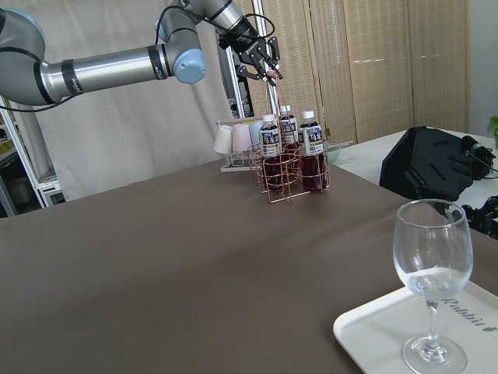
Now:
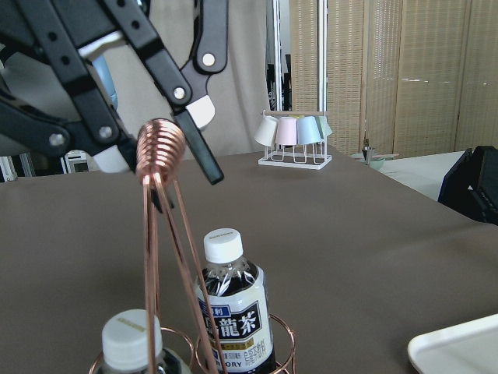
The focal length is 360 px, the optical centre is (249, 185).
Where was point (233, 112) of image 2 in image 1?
[197, 122]
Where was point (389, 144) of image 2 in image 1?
[351, 129]
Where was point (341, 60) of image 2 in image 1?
[291, 57]
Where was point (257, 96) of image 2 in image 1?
[216, 103]
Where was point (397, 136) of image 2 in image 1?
[358, 120]
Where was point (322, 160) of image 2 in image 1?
hidden
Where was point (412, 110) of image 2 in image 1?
[368, 93]
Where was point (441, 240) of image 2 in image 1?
[377, 222]
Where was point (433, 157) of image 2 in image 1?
[388, 138]
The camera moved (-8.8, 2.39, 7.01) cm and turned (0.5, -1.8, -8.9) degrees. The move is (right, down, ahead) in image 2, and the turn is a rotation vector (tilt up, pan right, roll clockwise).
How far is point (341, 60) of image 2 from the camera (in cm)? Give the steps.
Same point in image 1: (291, 57)
Lens distortion: small
Without the rotation = (291, 57) rotated by (-0.5, 1.8, 8.9) degrees = (321, 69)
Parallax in x = 321 − 341 = -20 px
Pixels from centre = 321 − 249 = 72 px
Depth = (focal length × move right − pixels from centre × move ahead) / parallax = (360 × (-8.8) − 72 × 7.01) / (-20) = (-3168 − 504.72) / (-20) = -3672.72 / (-20) = 183.6 cm
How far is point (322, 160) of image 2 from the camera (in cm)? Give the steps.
Same point in image 1: hidden, so can't triangulate
Estimated depth ≈ 124.7 cm
